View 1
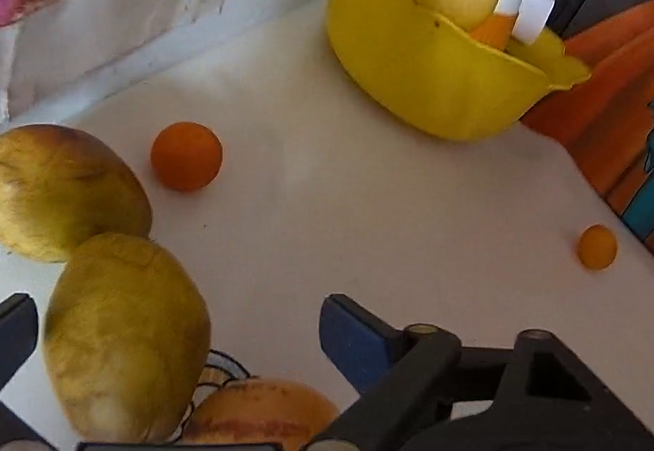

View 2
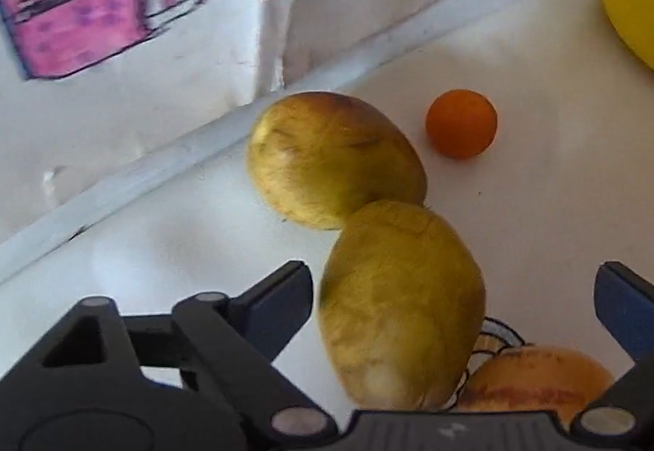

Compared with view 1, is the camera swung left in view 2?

yes

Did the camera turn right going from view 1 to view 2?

no

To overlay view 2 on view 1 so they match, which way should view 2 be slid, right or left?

left

